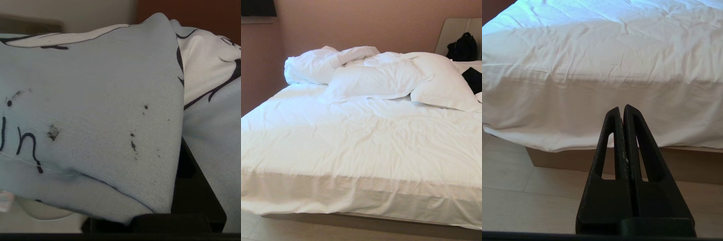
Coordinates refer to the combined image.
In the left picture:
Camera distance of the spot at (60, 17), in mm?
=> The spot at (60, 17) has a depth from the camera of 403 millimeters.
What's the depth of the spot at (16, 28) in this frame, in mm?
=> The camera is separated from the spot at (16, 28) by 430 millimeters.
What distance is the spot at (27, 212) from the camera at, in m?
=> The camera is separated from the spot at (27, 212) by 0.459 meters.
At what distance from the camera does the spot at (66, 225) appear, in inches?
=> The distance from the camera to the spot at (66, 225) is 17.9 inches.
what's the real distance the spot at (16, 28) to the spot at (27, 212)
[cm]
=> The estimated distance from the spot at (27, 212) to the spot at (16, 28) is 37.1 centimeters.
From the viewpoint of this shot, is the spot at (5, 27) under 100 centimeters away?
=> Yes.
